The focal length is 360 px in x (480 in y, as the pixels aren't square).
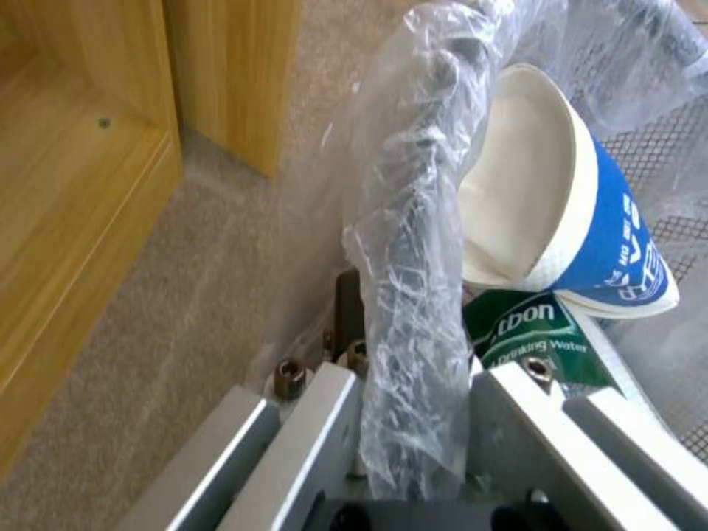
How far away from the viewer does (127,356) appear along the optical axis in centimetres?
45.2

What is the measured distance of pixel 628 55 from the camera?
0.478ft

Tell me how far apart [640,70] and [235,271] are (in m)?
0.487

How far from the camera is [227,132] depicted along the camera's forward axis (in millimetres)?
561

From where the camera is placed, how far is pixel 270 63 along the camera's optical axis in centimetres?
44.7

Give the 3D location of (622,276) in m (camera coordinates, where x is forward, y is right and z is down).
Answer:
(0.126, 0.096, 0.002)

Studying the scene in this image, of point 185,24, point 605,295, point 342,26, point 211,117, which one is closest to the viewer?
point 605,295

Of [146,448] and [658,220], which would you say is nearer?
[658,220]

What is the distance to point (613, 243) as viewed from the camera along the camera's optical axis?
0.117 m

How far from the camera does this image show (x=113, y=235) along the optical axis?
43.0 centimetres

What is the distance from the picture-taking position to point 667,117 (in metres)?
0.158

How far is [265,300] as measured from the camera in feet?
1.745

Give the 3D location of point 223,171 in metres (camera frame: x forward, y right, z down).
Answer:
(0.581, -0.207, -0.116)

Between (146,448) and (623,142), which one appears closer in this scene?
(623,142)

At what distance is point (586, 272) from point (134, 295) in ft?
1.692

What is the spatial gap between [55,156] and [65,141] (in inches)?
0.75

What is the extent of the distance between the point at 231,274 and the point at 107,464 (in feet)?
0.745
